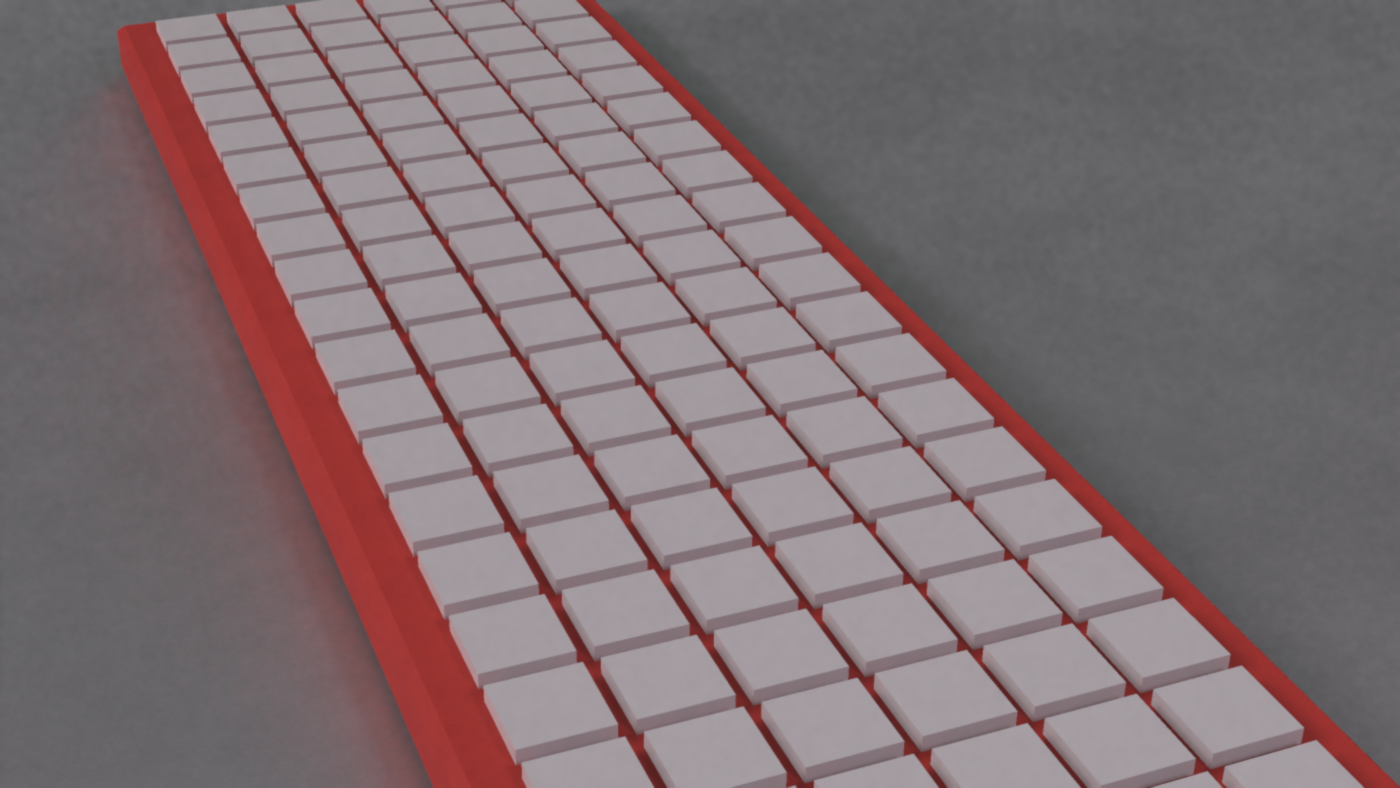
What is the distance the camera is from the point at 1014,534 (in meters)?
0.352

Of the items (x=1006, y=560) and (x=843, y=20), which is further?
(x=843, y=20)

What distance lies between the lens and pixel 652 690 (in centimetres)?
31.5

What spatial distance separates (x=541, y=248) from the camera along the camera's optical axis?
450 mm

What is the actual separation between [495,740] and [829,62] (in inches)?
12.43

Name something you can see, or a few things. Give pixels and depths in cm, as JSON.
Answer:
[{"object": "keyboard", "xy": [664, 438], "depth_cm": 37.8}]

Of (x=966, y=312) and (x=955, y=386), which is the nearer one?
(x=955, y=386)

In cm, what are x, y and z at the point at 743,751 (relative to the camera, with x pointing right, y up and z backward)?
(0.6, -5.2, -30.3)

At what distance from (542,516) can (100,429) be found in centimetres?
10.8

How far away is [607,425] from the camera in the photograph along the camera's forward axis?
38.1cm

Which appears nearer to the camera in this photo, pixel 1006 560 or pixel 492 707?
pixel 492 707

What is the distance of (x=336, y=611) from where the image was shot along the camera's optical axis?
0.360m

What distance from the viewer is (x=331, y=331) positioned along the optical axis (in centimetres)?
41.1

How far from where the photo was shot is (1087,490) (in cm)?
37.0

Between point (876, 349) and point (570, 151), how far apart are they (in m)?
0.114

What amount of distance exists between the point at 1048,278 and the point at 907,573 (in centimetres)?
14.2

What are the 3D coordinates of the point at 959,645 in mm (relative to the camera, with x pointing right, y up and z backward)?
(41, -40, -331)

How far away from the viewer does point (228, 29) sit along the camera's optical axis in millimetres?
561
